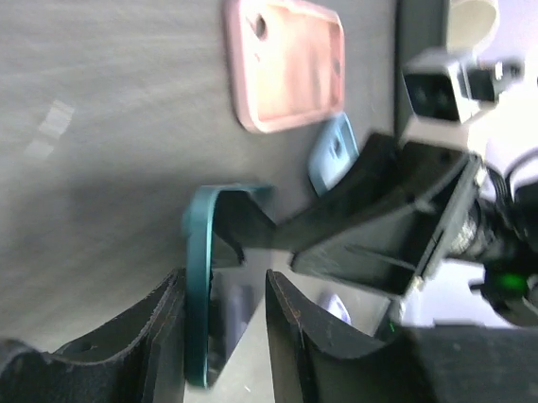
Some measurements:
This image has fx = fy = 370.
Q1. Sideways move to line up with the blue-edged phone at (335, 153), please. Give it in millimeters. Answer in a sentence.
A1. The lateral shift required before the jaws line up with the blue-edged phone at (335, 153) is 99 mm to the right.

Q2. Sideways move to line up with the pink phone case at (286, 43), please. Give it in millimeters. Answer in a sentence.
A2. The lateral shift required before the jaws line up with the pink phone case at (286, 43) is 40 mm to the right.

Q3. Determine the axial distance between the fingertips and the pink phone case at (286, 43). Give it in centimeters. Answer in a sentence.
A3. Looking down the gripper's axis, the fingertips are behind the pink phone case at (286, 43) by 18.4 cm.

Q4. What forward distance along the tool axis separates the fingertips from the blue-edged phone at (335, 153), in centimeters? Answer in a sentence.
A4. The forward offset of the blue-edged phone at (335, 153) from the gripper's fingertips along the tool axis is 19.9 cm.

